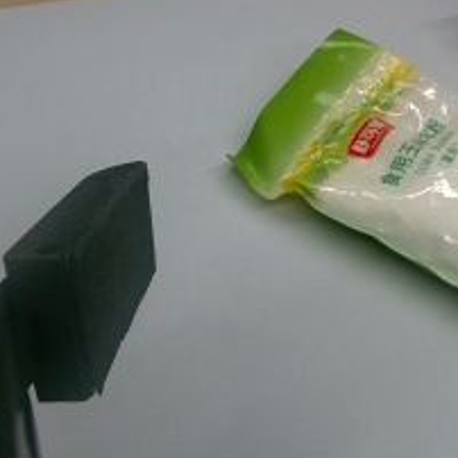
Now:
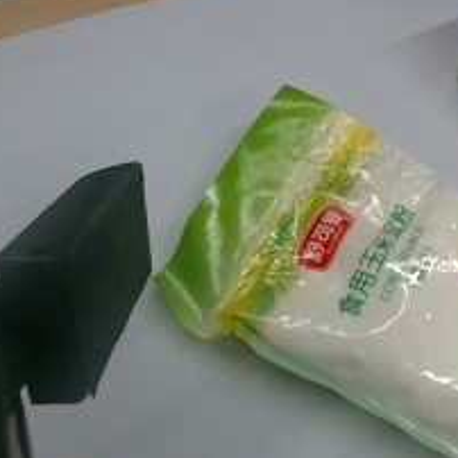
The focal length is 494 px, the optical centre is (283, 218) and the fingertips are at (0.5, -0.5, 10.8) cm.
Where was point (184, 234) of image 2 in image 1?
[252, 131]
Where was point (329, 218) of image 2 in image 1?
[374, 124]
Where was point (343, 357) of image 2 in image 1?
[385, 214]
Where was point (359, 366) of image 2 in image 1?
[398, 221]
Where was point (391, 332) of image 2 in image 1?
[424, 197]
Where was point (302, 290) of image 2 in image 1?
[350, 169]
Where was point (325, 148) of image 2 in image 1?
[371, 78]
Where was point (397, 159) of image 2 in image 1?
[433, 88]
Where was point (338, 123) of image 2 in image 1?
[382, 60]
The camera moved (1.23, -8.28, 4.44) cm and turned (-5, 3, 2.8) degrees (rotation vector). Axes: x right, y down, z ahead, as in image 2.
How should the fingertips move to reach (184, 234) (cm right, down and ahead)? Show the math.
In image 1: (252, 131)
Lens distortion: small
With the camera's turn undone = (252, 131) rotated by (5, -3, -2.8) degrees = (220, 88)
Disparity in y = 88 - 234 = -146 px
Pixels from centre = 88 - 218 = -130 px
Depth = (focal length * move down - pixels from centre * move ahead) / disparity = (494 * (-8.28) - (-130) * 4.44) / (-146) = (-4090.32 - (-577.2)) / (-146) = -3513.12 / (-146) = 24.1 cm
Right of the camera = (x - centre x) * depth / focal length = (184 - 283) * 24.1 / 494 = -4.8 cm
Down from the camera = (y - centre y) * depth / focal length = (234 - 218) * 24.1 / 494 = 0.8 cm
Offset = (right, down, depth) - fingertips = (-4.8, 0.8, 24.1) - (0.5, -0.5, 10.8) = (-5.3, 1.3, 13.3) cm
Would closing now pinch that exact spot? no
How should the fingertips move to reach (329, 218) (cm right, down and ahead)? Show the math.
In image 1: (374, 124)
Lens distortion: small
With the camera's turn undone = (374, 124) rotated by (5, -3, -2.8) degrees = (343, 76)
Disparity in y = 76 - 218 = -142 px
Pixels from centre = 76 - 218 = -142 px
Depth = (focal length * move down - pixels from centre * move ahead) / disparity = (494 * (-8.28) - (-142) * 4.44) / (-142) = (-4090.32 - (-630.48)) / (-142) = -3459.84 / (-142) = 24.4 cm
Right of the camera = (x - centre x) * depth / focal length = (329 - 283) * 24.4 / 494 = 2.3 cm
Down from the camera = (y - centre y) * depth / focal length = (218 - 218) * 24.4 / 494 = 0.0 cm
Offset = (right, down, depth) - fingertips = (2.3, 0.0, 24.4) - (0.5, -0.5, 10.8) = (1.8, 0.5, 13.6) cm
Would closing now pinch that exact spot? no
